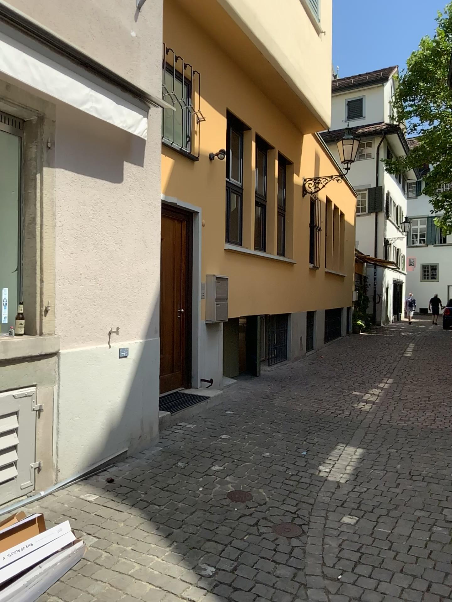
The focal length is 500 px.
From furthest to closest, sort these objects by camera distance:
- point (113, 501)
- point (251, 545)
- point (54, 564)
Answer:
point (113, 501)
point (251, 545)
point (54, 564)

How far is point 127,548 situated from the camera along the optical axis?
9.34 ft

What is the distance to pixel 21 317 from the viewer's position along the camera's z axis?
3.59 metres

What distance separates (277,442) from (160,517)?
1904 mm

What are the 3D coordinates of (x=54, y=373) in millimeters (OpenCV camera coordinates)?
(-1226, 530, 3566)

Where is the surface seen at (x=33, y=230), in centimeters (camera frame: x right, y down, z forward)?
(-137, -49, 356)

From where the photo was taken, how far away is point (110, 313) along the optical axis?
13.5 ft

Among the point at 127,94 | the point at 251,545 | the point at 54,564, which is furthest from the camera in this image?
the point at 127,94

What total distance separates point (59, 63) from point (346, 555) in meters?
3.54

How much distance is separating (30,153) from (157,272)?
1595mm

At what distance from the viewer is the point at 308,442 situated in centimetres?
496

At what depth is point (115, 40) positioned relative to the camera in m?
4.09

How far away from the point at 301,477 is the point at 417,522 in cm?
100

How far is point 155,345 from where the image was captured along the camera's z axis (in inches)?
182

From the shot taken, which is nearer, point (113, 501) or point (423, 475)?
point (113, 501)

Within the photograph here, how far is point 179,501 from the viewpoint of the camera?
3486 millimetres

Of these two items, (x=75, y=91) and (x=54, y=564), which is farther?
(x=75, y=91)

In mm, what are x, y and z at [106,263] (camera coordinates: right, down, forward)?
(-975, -289, 4051)

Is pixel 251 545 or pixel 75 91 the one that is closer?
pixel 251 545

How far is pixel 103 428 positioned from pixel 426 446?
119 inches

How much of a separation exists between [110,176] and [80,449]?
7.08 ft

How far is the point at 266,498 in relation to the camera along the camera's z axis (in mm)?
3621

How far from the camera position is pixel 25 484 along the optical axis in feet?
11.1
